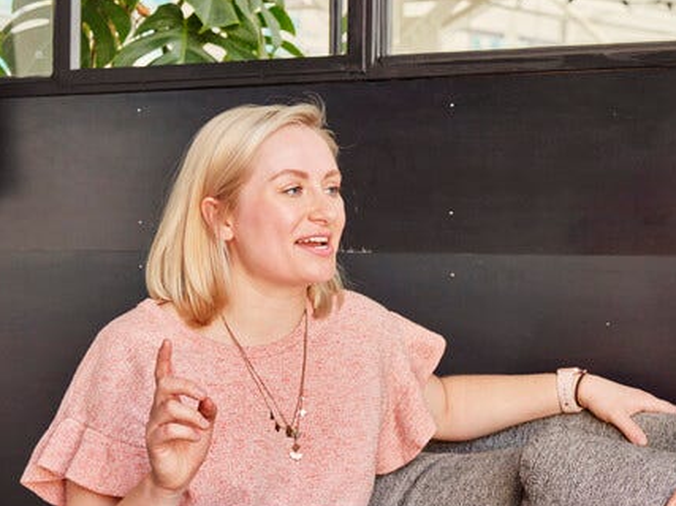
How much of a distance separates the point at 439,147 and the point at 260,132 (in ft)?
2.12

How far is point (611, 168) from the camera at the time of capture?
9.84 feet

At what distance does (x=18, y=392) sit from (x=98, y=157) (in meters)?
0.54

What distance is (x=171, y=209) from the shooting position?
2.66m

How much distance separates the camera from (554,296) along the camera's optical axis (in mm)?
3066

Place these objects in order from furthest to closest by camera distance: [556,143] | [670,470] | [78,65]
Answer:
[78,65] → [556,143] → [670,470]

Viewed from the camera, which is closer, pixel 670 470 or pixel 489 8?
pixel 670 470

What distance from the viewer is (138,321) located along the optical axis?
2.59 metres

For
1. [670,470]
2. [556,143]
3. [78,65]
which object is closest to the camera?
[670,470]

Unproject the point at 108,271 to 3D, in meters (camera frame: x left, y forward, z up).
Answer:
(0.46, 3.65, -0.04)

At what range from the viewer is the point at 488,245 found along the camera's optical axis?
3143mm

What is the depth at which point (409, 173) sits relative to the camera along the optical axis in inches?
127

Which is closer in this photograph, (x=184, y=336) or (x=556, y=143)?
(x=184, y=336)

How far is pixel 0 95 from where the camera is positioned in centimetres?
380

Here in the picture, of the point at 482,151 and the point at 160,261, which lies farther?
the point at 482,151

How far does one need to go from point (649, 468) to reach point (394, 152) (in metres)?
1.01

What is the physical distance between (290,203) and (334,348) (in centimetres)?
24

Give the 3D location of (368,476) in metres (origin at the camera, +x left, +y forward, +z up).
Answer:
(-0.04, 2.61, -0.33)

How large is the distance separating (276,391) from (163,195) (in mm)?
1060

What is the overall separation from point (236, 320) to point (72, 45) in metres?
1.27

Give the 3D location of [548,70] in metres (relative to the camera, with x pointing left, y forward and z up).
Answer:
(-0.36, 3.06, 0.31)

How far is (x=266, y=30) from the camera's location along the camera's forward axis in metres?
3.61

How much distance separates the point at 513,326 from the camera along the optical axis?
3.11m
